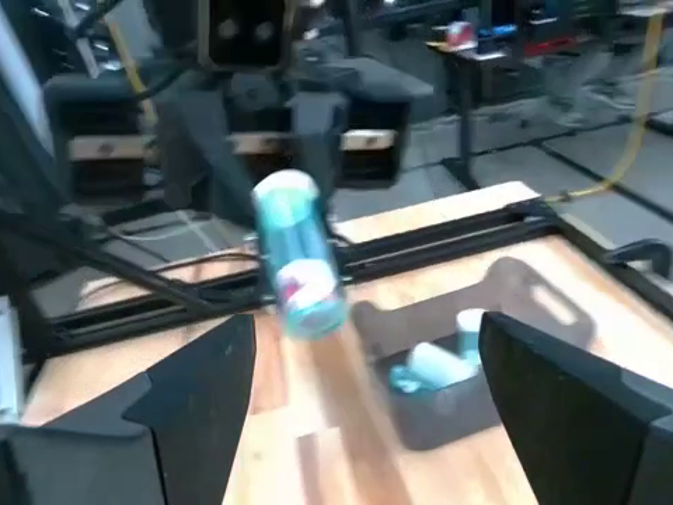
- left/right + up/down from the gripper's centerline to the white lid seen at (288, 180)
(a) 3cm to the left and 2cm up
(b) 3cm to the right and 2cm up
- (a) 3cm to the left and 2cm up
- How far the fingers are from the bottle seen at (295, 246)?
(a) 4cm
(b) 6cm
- (b) 6cm
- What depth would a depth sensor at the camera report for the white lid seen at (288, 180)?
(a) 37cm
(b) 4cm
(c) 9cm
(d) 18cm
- (d) 18cm
